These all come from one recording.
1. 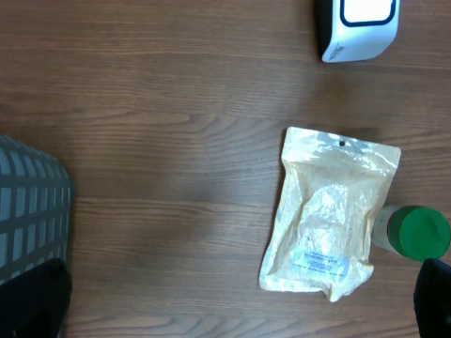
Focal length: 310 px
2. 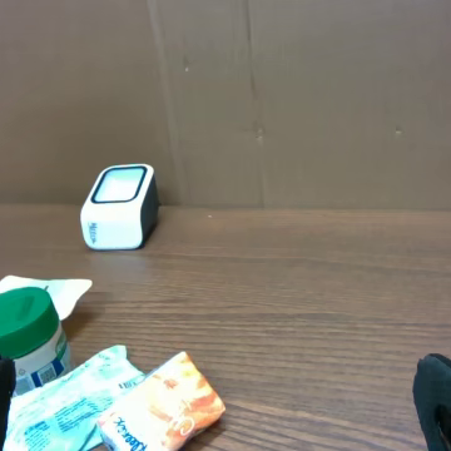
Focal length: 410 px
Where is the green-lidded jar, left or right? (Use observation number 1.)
Right.
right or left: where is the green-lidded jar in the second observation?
Left.
